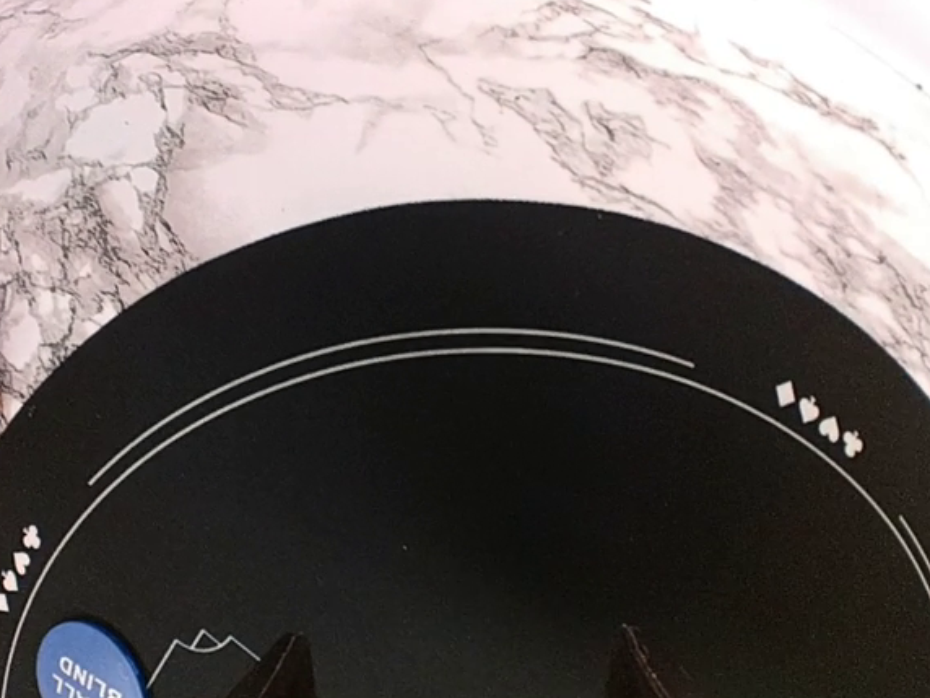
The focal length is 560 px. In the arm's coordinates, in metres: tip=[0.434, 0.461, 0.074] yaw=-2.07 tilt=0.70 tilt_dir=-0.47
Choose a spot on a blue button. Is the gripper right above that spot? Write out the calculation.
Blue button: at (88, 676)
Spot straight below the gripper: (464, 612)
Error right in the image ~ -0.125 m
Error up in the image ~ -0.033 m
Image right, in the arm's axes = (cos(yaw), sin(yaw)) = (cos(-2.07), sin(-2.07)) = (-0.479, -0.878)
Image up, in the arm's axes = (-sin(yaw), cos(yaw)) = (0.878, -0.479)
Move = error right * image right + error up * image up = -0.125 * (-0.479, -0.878) + (-0.033) * (0.878, -0.479) = (0.031, 0.126) m
Target = tip + move = (0.434, 0.461) + (0.031, 0.126) = (0.465, 0.587) m
Distance to move = sqrt(0.031**2 + 0.126**2) = 0.130 m
Lined up (within 0.02 m)? 0.130 >= 0.02, so no
